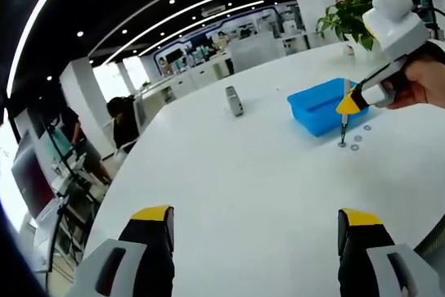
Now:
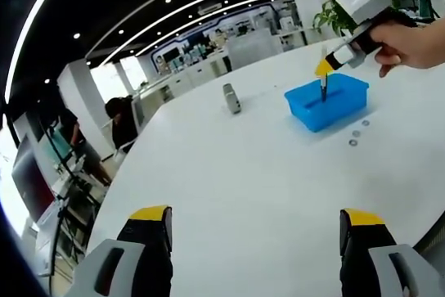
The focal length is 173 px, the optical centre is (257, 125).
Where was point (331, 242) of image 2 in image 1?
[331, 245]
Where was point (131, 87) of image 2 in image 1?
[133, 87]
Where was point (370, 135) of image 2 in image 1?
[371, 140]
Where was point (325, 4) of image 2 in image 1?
[329, 8]
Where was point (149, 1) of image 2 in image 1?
[153, 1]
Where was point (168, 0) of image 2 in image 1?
[172, 1]
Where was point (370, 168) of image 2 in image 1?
[371, 173]
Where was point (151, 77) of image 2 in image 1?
[154, 77]
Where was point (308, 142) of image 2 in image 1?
[310, 146]
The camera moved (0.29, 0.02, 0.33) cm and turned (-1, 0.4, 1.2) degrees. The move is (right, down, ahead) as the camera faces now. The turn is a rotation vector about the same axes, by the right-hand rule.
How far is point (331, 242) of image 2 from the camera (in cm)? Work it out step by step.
In image 1: (331, 245)
Lens distortion: too large to triangulate
Depth: about 15.5 cm
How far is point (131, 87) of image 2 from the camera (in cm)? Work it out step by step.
In image 1: (133, 87)
Lens distortion: too large to triangulate
Depth: about 437.4 cm
